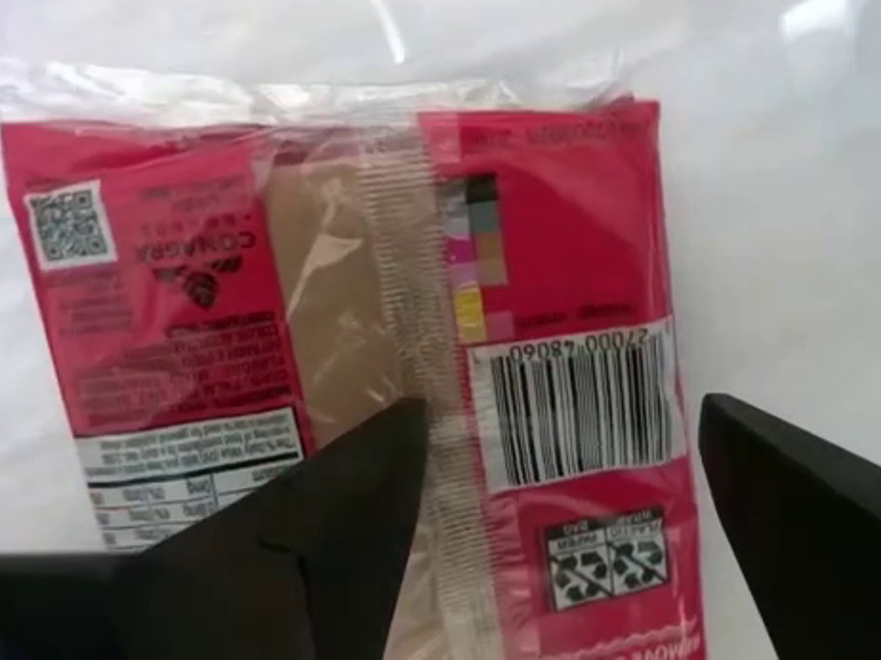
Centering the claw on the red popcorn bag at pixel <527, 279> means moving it 7 millimeters left and 29 millimeters up.
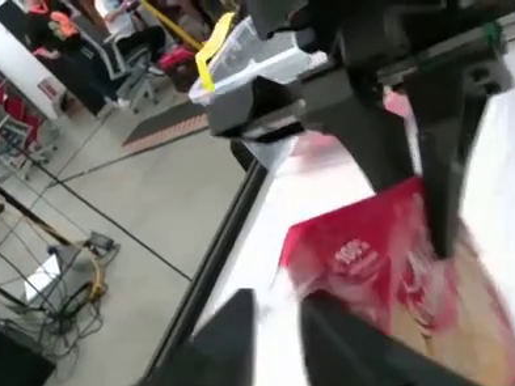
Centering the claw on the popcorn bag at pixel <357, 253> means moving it 24 millimeters right and 10 millimeters up.
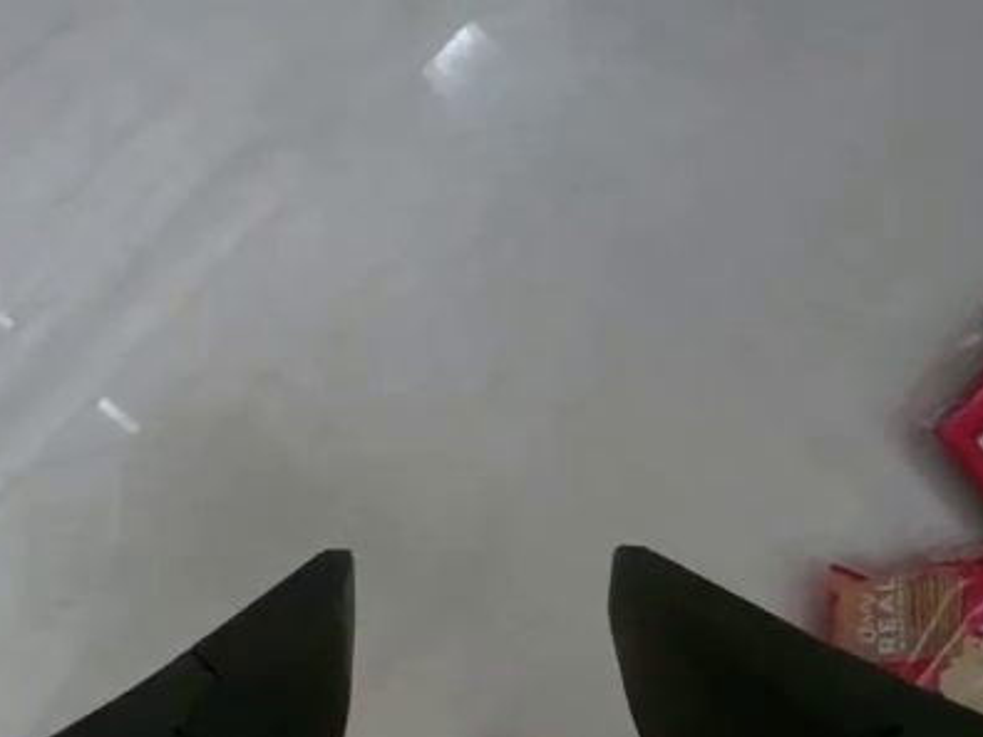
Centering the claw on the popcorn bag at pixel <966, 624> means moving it 161 millimeters right and 78 millimeters down.
